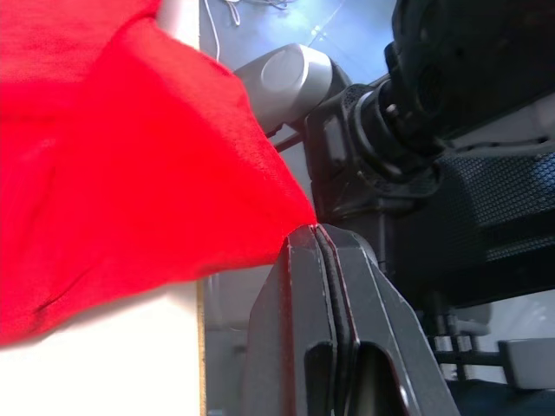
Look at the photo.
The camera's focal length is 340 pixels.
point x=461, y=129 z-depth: 17.7 cm
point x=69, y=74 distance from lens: 14.9 cm
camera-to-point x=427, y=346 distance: 5.9 cm
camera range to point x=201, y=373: 14.1 cm
